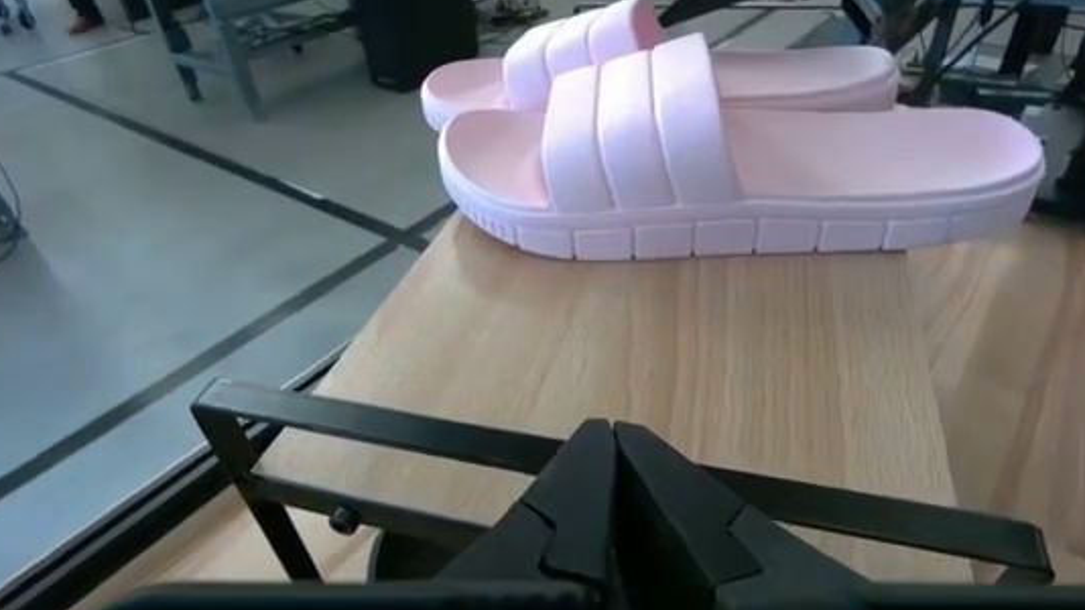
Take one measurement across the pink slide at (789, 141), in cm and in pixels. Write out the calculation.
Physical size: about 24.8 cm
Edges: (439, 155), (1030, 133)
Size in the image = sqrt((1030 - 439)^2 + (155 - 133)^2) = 591 px
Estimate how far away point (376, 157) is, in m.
2.76
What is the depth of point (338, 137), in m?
2.94
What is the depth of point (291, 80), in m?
3.54
